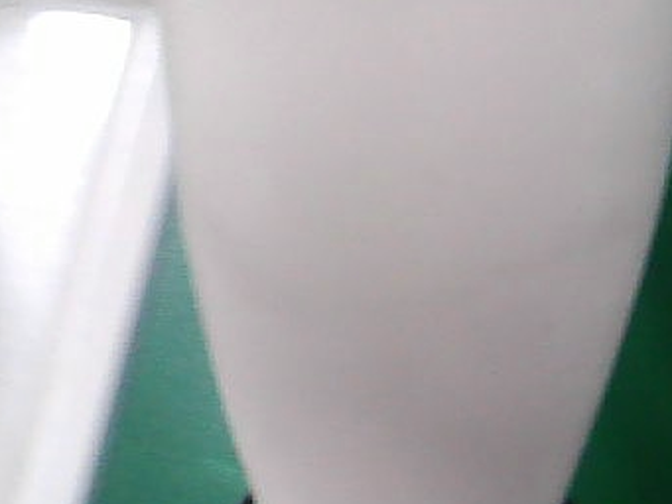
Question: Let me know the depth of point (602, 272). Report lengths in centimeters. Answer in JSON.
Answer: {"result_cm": 6.6}

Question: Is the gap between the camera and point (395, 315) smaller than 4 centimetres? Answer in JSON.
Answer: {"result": false}

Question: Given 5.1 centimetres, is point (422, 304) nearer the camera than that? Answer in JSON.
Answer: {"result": false}

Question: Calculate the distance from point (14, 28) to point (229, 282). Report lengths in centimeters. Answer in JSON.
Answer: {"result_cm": 30.5}

